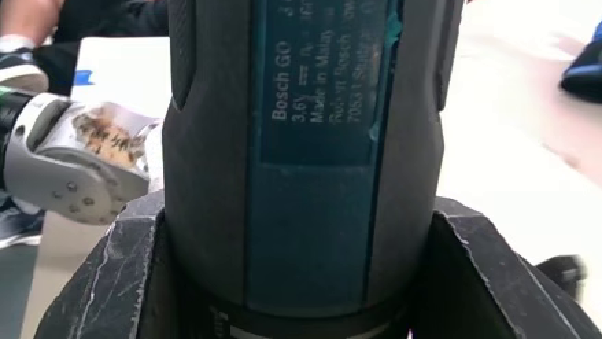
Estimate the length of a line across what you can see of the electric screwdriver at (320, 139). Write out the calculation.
True size ≈ 3.4 cm
Endpoints: (165, 139), (440, 140)
Apparent size = √((440 − 165)² + (140 − 139)²) = 275 px
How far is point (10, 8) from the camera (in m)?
1.234
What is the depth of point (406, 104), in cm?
6.2
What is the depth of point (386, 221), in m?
0.066
